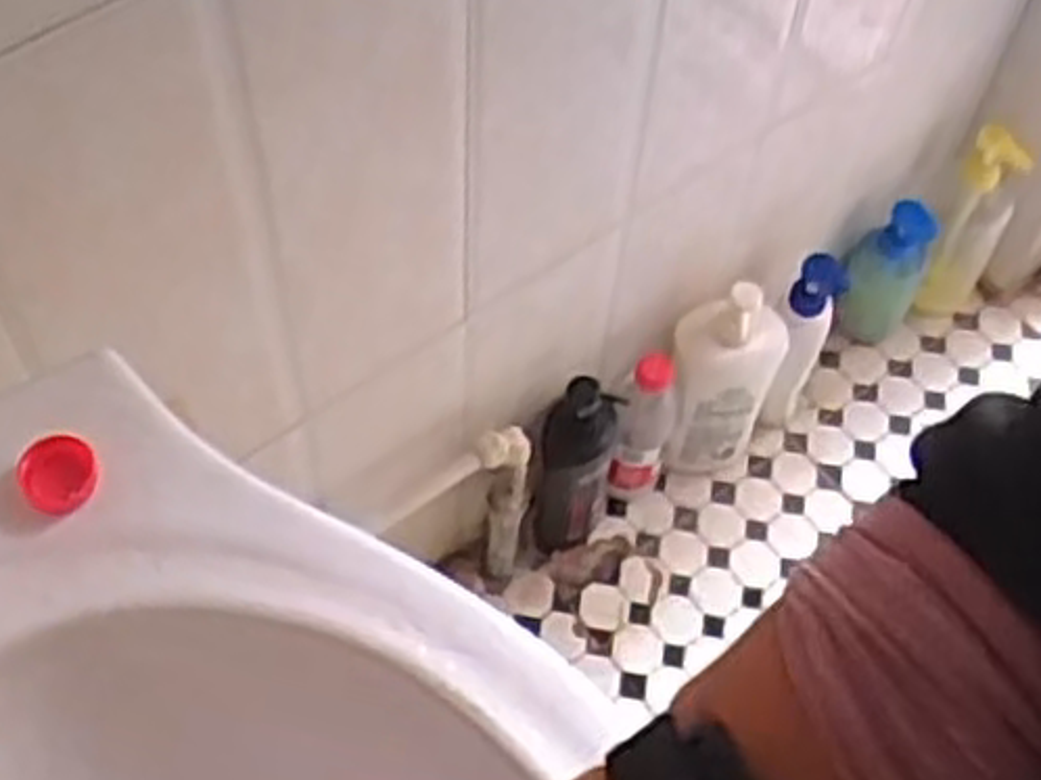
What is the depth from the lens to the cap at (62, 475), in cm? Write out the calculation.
Opposite edges: (56, 433), (56, 519)
Real size across the view ~ 3.7 cm
Size in the image = 519 - 433 = 86 px
Focal length ~ 1370 px
Depth = focal length * real size / size in the image = 1370 * 3.7 / 86 = 58.9 cm
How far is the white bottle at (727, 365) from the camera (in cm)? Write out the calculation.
Opposite edges: (735, 282), (727, 469)
Real size across the view ~ 17.9 cm
Size in the image = sqrt((735 - 727)**2 + (469 - 282)**2) = 187 px
Depth = focal length * real size / size in the image = 1370 * 17.9 / 187 = 131.1 cm
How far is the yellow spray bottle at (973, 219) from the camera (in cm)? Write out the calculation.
Opposite edges: (1011, 131), (929, 317)
Real size across the view ~ 21.0 cm
Size in the image = sqrt((1011 - 929)**2 + (317 - 131)**2) = 203 px
Depth = focal length * real size / size in the image = 1370 * 21.0 / 203 = 141.7 cm
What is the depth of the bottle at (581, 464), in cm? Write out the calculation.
Opposite edges: (587, 374), (554, 552)
Real size across the view ~ 17.0 cm
Size in the image = sqrt((587 - 554)**2 + (552 - 374)**2) = 181 px
Depth = focal length * real size / size in the image = 1370 * 17.0 / 181 = 128.7 cm
